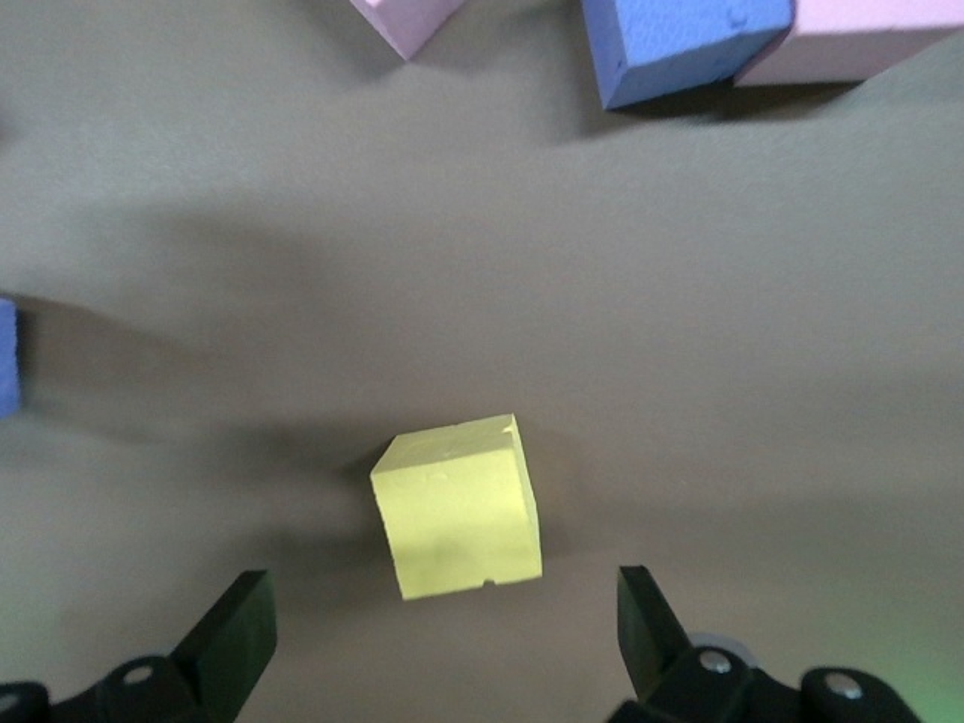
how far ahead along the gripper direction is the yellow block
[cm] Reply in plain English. 7.4 cm more.
